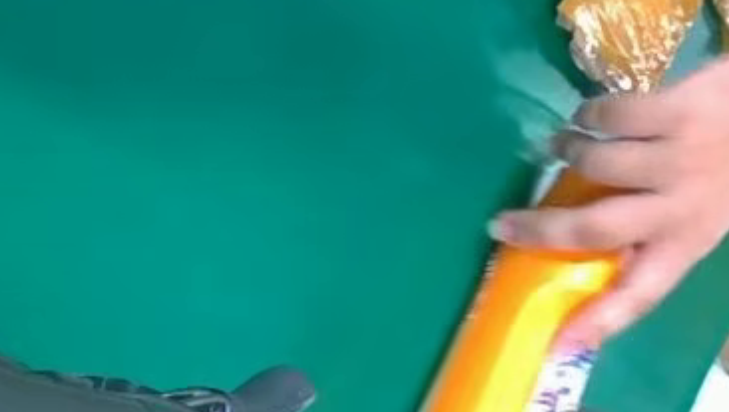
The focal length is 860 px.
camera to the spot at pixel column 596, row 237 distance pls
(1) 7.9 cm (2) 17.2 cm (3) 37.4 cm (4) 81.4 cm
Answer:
3
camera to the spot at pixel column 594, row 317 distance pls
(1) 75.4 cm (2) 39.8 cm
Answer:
2
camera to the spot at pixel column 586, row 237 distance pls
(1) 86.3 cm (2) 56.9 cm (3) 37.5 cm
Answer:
3
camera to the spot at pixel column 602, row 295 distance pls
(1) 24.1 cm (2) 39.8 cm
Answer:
2
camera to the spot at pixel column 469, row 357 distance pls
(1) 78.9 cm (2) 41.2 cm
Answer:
2
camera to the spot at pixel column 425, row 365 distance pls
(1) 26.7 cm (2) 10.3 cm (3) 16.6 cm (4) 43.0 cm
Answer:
4
